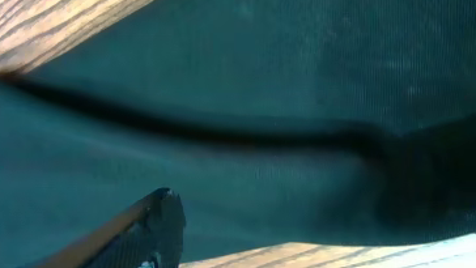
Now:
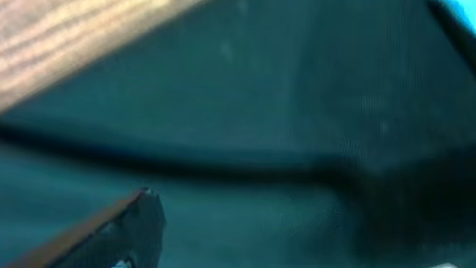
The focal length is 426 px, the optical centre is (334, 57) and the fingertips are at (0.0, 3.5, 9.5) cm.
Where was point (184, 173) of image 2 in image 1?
[203, 140]
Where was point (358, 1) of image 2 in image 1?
out of view
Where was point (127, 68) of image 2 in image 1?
[142, 35]
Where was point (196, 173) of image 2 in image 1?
[215, 139]
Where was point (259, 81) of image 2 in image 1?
[278, 43]
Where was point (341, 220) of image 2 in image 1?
[365, 185]
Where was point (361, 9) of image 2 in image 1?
out of view
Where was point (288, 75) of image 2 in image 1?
[308, 35]
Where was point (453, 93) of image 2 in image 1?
out of view
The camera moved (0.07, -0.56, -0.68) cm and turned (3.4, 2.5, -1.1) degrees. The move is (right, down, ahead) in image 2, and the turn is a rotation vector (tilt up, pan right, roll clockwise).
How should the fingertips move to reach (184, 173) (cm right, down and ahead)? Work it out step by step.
Same point in image 1: (203, 140)
Lens distortion: small
With the camera's turn undone = (203, 140) rotated by (-3.4, -2.5, 1.1) degrees = (179, 165)
Shift in y = 165 - 173 = -8 px, too small to triangulate
Estimated depth ≈ 22.0 cm
Right of the camera = (x - centre x) · depth / focal length = (184 - 334) · 22.0 / 426 = -7.7 cm
Down from the camera = (y - centre y) · depth / focal length = (173 - 57) · 22.0 / 426 = 6.0 cm
From the fingertips = (right, down, depth) - fingertips = (-7.7, 6.0, 22.0) - (0.0, 3.5, 9.5) = (-7.7, 2.5, 12.5) cm
Would the fingertips close on that exact spot? no
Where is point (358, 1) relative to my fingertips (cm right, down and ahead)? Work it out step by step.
Same point in image 1: out of view, so can't triangulate
Estimated depth ≈ 16.6 cm
Right of the camera = (x - centre x) · depth / focal length = (358 - 334) · 16.6 / 426 = 0.9 cm
Down from the camera = (y - centre y) · depth / focal length = (1 - 57) · 16.6 / 426 = -2.2 cm
From the fingertips = (right, down, depth) - fingertips = (0.9, -2.2, 16.6) - (0.0, 3.5, 9.5) = (0.9, -5.7, 7.1) cm
Would the fingertips close on that exact spot? no
